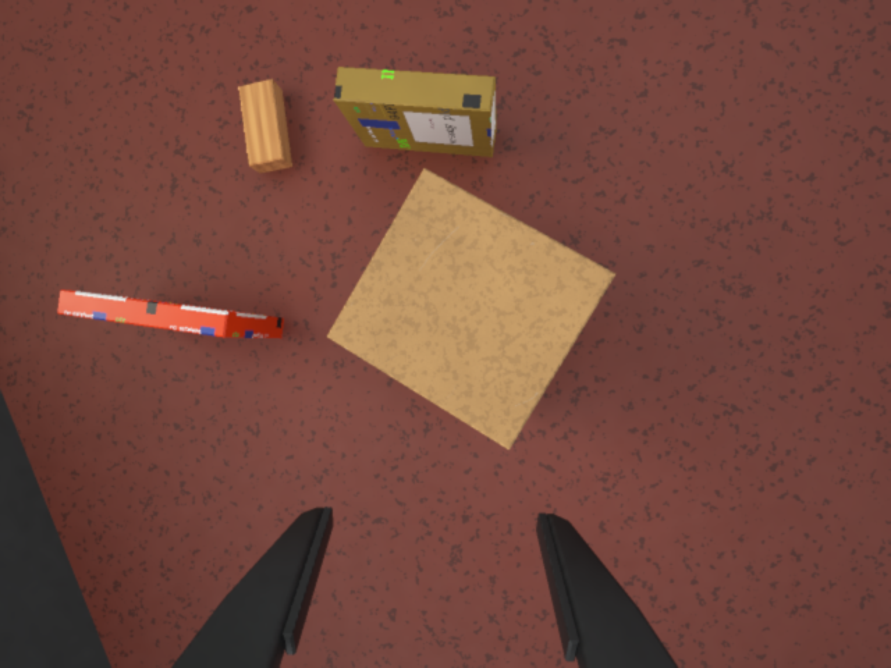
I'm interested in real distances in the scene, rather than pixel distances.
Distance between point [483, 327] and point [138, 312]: 18 cm
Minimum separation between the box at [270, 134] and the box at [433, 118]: 5 cm
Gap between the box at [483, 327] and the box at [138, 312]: 7 cm
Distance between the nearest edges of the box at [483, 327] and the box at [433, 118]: 4 cm
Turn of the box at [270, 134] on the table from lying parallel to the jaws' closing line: 80 degrees
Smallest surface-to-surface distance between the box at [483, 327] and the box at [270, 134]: 11 cm
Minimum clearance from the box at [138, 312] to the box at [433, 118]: 12 cm
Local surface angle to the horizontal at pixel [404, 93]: 0 degrees
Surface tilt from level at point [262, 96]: 0 degrees
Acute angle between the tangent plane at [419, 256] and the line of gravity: 90 degrees
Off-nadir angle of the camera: 7 degrees
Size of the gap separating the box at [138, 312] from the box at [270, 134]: 9 cm
